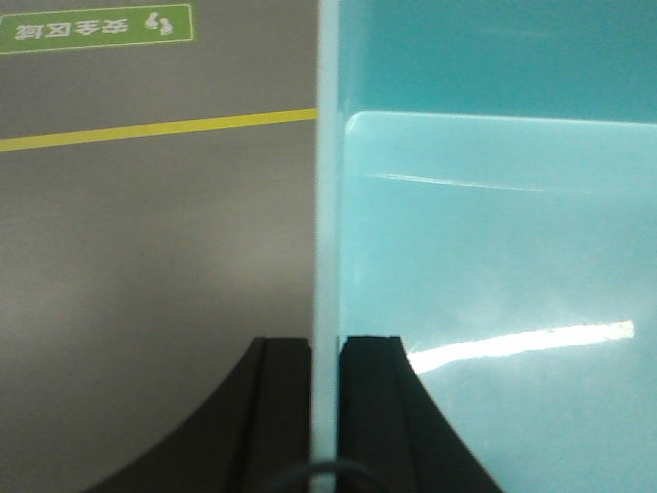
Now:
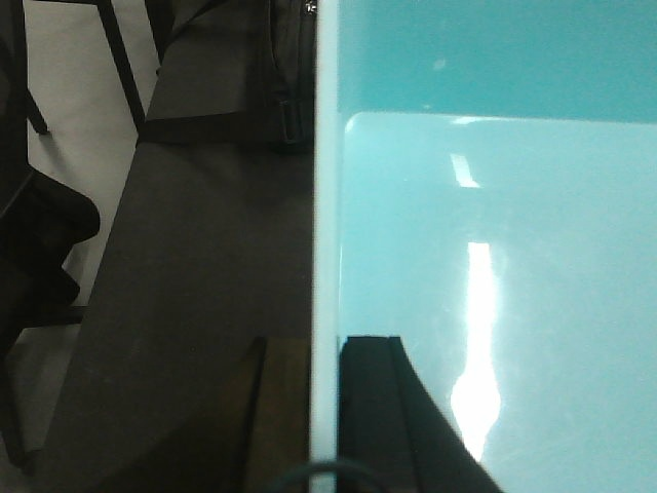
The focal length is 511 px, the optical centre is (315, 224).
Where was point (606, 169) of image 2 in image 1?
[594, 148]
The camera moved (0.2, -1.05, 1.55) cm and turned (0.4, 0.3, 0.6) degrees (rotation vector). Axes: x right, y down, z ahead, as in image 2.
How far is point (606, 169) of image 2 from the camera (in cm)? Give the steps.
Match in image 1: (594, 148)
Lens distortion: small
Corrected for the turn = (594, 148) rotated by (-0.4, -0.3, -0.6) degrees = (589, 149)
Disparity in y = 149 − 169 = -20 px
Pixels from centre = 149 − 224 = -75 px
Depth = (focal length × move down − pixels from centre × move ahead) ÷ disparity = (511 × (-1.05) − (-75) × 1.55) ÷ (-20) = (-536.55 − (-116.25)) ÷ (-20) = -420.3 ÷ (-20) = 21.0 cm
